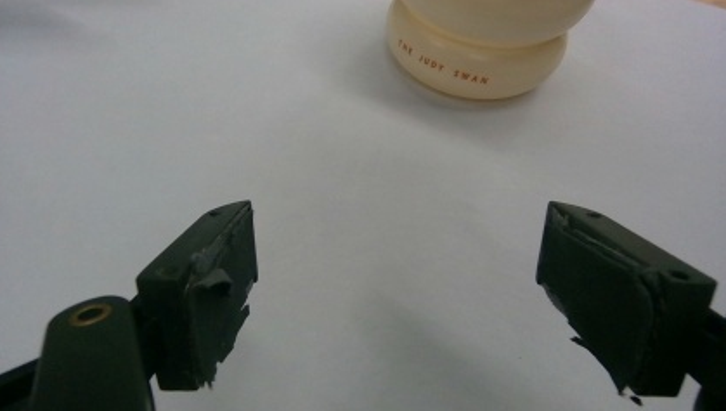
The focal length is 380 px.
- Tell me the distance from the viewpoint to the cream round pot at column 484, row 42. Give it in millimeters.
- Maybe 182 mm.
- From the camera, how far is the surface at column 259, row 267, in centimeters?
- Looks like 15.3 cm.
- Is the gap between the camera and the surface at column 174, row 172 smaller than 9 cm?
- No
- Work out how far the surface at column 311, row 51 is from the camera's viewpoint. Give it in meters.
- About 0.232 m.
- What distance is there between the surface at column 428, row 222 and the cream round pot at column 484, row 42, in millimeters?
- roughly 92 mm
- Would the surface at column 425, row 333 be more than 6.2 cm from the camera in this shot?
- Yes
